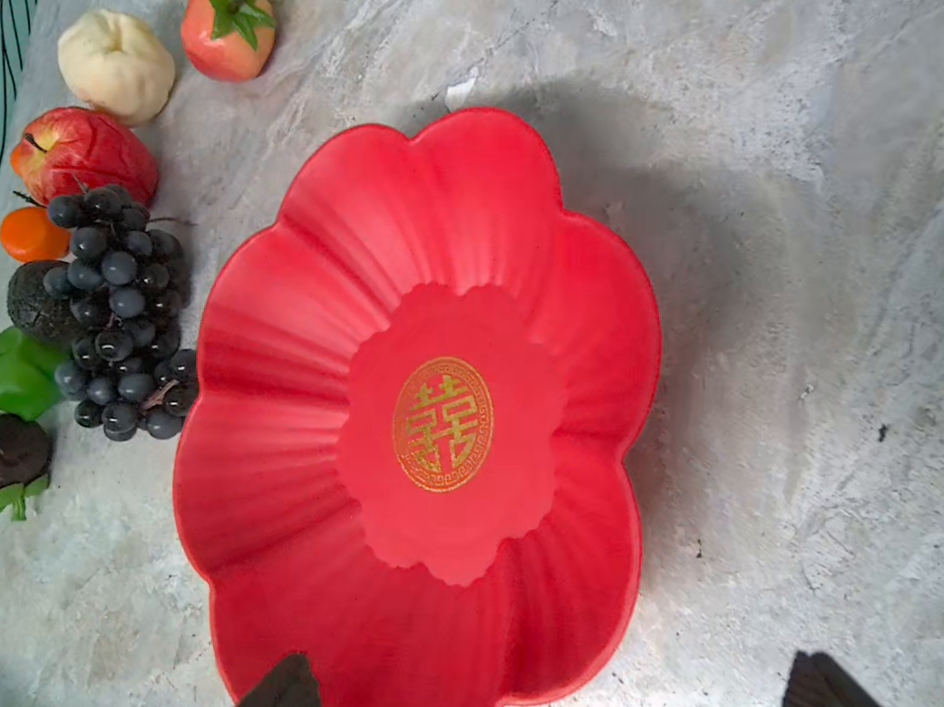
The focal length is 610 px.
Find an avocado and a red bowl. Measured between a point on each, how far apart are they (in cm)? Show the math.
Avocado: pixel (37, 310), depth ≈ 40.6 cm
Red bowl: pixel (430, 340), depth ≈ 30.4 cm
Gap in the image plane ≈ 28.2 cm
Depth gap = 40.6 − 30.4 = 10.2 cm
Straight-line distance = √(gap in the image plane² + depth gap²) = √(28.2² + 10.2²) = 30.0 cm
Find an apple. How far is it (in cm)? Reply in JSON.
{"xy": [80, 151], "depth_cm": 40.7}
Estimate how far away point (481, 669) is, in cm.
22.8
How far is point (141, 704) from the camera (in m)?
0.365
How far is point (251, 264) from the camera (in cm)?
31.1
